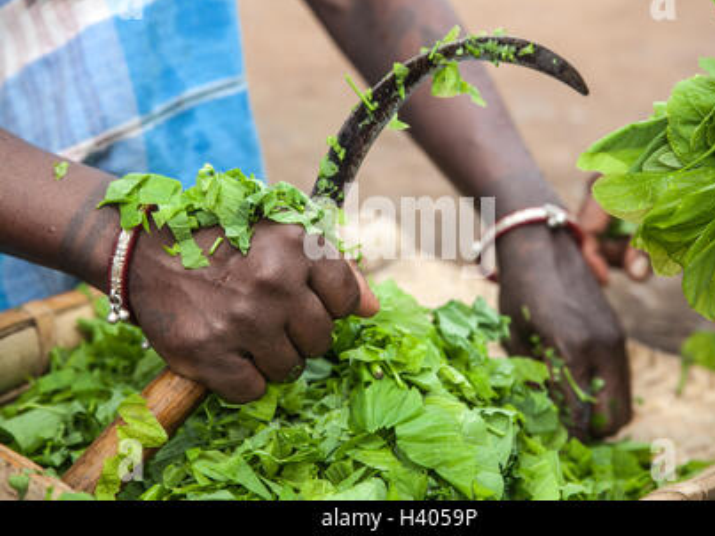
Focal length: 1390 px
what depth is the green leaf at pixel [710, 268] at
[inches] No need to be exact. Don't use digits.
Twenty-three inches.
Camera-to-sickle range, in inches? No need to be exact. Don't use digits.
Twenty-three inches.
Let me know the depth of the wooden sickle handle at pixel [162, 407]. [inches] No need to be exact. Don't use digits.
Twenty-four inches.
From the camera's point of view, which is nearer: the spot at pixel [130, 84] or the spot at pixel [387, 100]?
The spot at pixel [387, 100].
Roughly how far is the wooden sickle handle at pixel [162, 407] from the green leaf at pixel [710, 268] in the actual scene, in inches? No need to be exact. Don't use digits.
Nine inches.
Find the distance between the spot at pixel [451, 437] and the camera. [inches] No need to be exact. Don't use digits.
Twenty-three inches.
